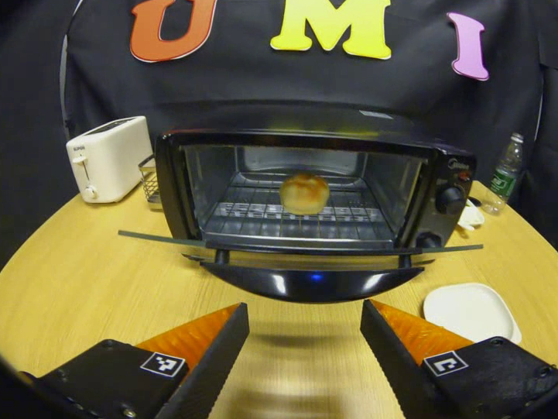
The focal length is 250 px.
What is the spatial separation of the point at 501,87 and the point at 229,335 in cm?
98.8

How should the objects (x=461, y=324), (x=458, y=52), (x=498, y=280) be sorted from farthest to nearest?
(x=458, y=52) → (x=498, y=280) → (x=461, y=324)

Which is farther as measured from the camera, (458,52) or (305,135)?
(458,52)

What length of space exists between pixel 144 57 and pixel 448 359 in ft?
2.758

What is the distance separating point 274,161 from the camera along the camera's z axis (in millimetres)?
404

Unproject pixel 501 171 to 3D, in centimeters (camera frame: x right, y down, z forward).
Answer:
(43.8, -8.2, 33.8)

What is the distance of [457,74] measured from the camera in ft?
1.560

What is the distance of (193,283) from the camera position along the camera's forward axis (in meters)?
0.271

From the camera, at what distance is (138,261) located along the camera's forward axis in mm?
296

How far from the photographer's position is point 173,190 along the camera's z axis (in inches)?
9.31

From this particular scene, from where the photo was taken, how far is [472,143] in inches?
23.21

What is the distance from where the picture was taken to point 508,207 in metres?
0.406

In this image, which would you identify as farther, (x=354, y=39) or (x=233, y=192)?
(x=354, y=39)

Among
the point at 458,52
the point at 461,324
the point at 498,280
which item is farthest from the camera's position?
the point at 458,52

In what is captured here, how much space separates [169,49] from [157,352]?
74.6cm

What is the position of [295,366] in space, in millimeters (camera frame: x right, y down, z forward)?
(9, 160, 180)

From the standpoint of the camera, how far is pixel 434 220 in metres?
0.218

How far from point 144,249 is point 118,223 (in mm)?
108

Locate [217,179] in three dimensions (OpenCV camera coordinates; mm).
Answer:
(-84, -45, 323)

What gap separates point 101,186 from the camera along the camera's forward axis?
386 mm

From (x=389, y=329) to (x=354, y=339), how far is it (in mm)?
125

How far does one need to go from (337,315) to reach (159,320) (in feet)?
0.621

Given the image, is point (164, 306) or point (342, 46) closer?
point (164, 306)
